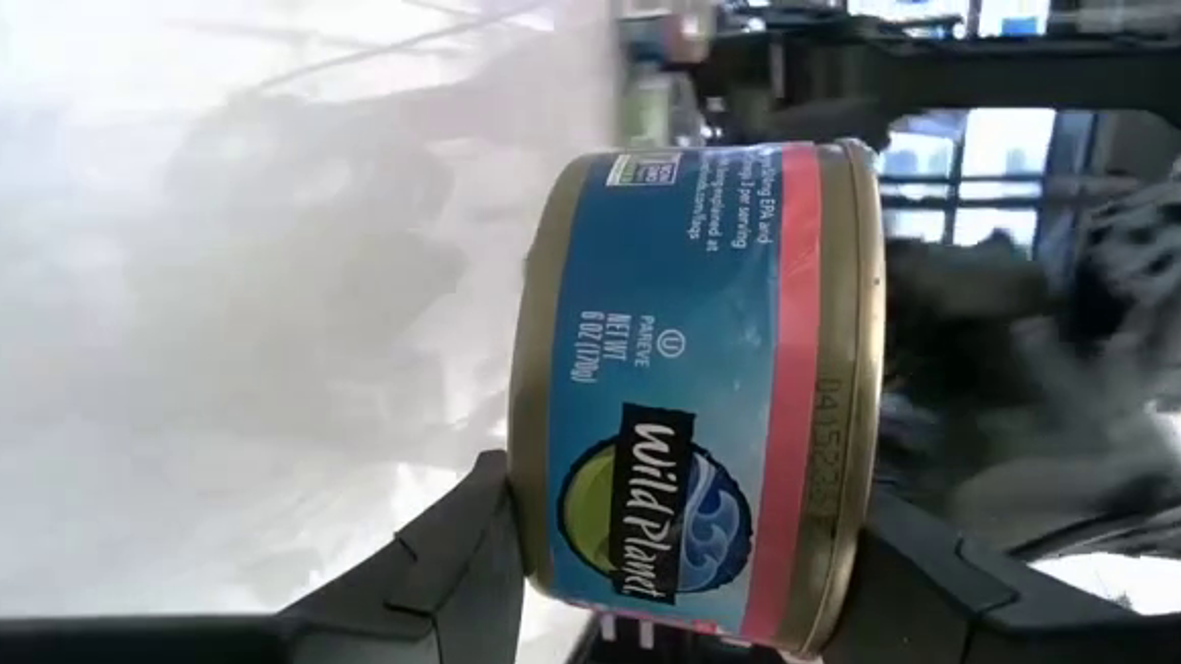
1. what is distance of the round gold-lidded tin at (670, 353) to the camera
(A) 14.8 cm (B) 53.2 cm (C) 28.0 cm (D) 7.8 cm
(D) 7.8 cm
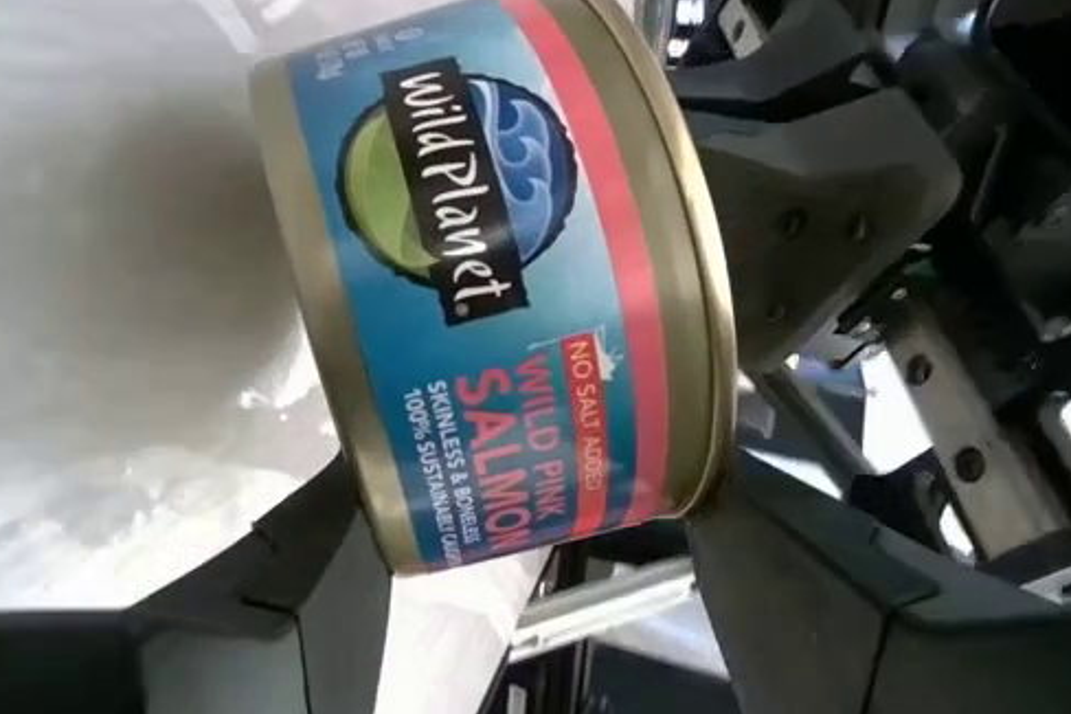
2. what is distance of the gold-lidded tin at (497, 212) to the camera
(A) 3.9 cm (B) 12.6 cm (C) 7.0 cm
(C) 7.0 cm
